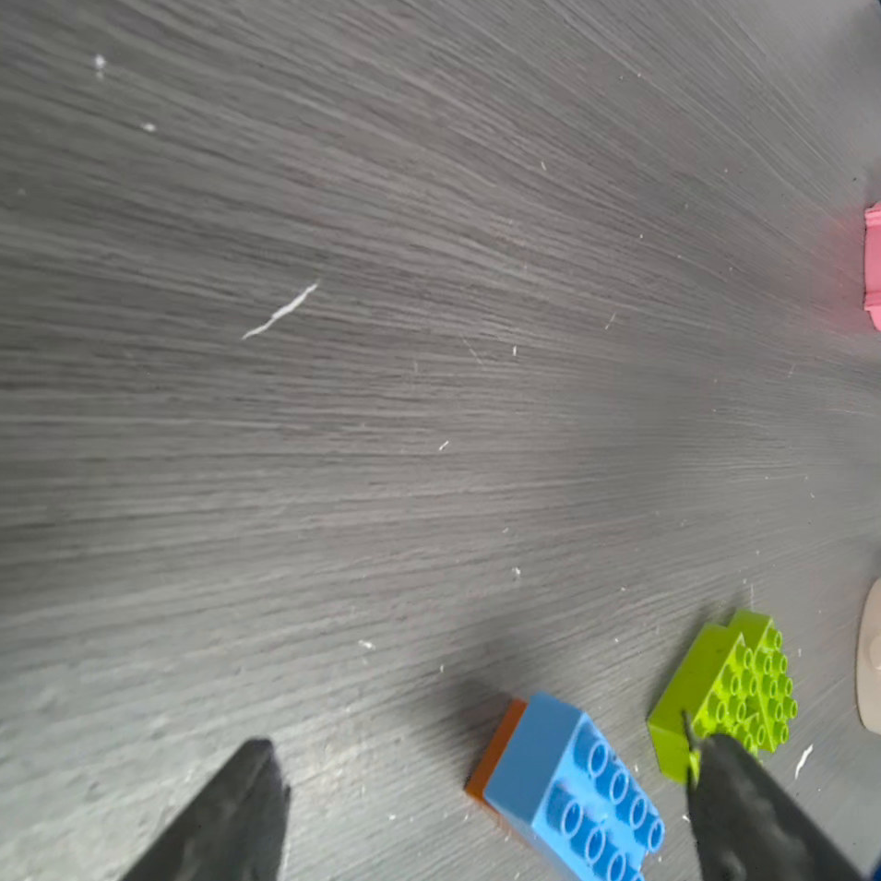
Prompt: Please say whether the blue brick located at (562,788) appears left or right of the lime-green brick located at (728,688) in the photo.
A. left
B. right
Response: A.

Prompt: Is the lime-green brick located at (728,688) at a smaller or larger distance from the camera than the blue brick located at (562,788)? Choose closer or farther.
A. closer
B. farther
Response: B.

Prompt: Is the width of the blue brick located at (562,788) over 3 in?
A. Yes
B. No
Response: B.

